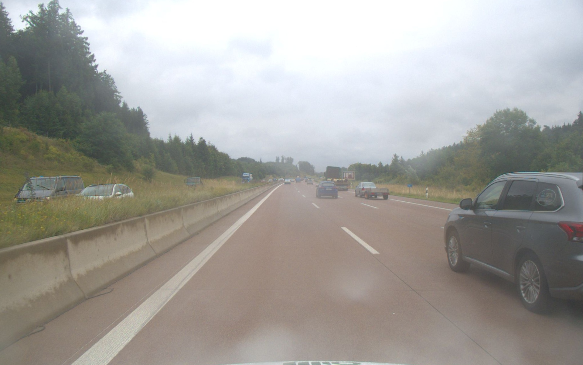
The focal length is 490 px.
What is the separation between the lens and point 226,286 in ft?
23.6

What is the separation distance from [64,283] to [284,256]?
4.94 metres

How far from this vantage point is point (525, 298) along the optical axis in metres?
6.68

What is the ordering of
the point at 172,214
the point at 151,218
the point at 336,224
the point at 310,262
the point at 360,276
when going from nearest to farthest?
the point at 360,276, the point at 310,262, the point at 151,218, the point at 172,214, the point at 336,224

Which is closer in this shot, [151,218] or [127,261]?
[127,261]

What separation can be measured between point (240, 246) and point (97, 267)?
4.93 m

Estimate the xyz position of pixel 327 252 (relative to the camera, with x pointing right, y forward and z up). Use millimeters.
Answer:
(694, 10854, -1537)

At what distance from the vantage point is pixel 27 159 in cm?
6328

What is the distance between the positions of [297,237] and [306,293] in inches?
273

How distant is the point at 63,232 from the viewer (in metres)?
6.51

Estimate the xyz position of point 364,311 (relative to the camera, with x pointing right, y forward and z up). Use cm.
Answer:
(81, 585, -150)

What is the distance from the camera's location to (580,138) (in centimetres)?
6474

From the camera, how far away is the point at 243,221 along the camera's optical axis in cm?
1850

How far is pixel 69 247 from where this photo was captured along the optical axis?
6.23m

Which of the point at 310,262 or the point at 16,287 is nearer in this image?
the point at 16,287

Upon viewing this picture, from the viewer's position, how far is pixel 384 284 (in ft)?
24.6

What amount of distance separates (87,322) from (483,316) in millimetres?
4506

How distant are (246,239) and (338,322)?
7.74 meters

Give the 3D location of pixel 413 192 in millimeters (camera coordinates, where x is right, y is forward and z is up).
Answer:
(12919, 54223, -1348)

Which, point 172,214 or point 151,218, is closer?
point 151,218

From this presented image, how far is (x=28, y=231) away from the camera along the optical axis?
608cm

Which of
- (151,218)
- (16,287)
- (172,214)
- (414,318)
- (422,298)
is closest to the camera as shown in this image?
(16,287)

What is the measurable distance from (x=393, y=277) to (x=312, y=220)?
37.1 feet
